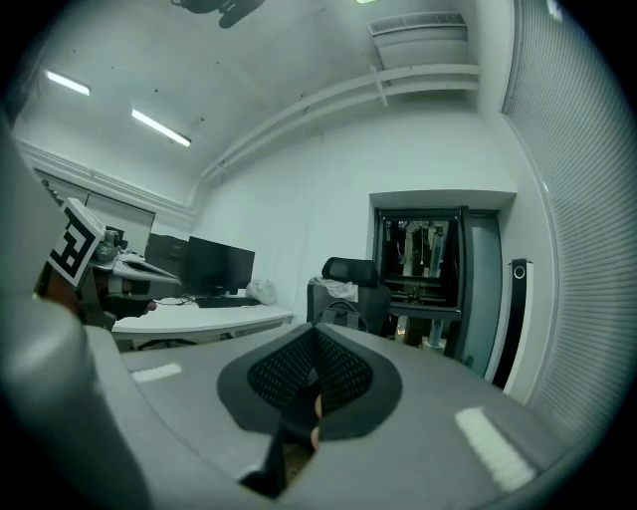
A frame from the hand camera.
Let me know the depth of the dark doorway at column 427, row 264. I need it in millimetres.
I'd say 1408mm.
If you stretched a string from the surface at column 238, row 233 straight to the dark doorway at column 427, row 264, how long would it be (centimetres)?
Estimated: 263.1cm.
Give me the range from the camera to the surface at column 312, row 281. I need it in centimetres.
The depth is 109.9cm.
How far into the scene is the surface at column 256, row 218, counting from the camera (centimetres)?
Estimated at 208.6cm.
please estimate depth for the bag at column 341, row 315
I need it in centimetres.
73.9cm from the camera.
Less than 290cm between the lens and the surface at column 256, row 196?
Yes
